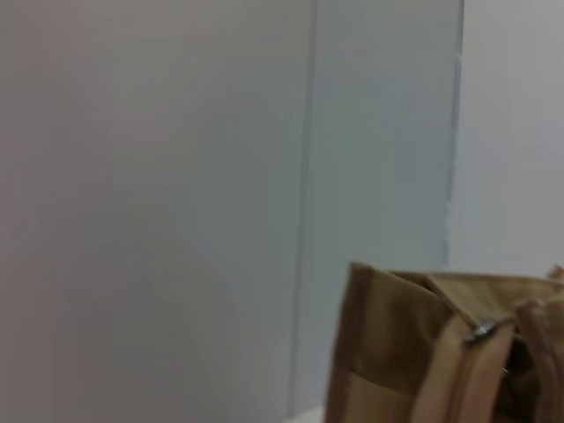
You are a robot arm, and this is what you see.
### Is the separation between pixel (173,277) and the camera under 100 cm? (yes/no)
Yes

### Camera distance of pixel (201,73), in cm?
50.4

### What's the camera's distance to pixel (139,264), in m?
0.473

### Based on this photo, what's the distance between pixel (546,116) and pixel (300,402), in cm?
58.7

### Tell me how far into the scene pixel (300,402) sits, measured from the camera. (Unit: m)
0.666

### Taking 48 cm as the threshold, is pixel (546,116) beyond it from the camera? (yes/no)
Yes

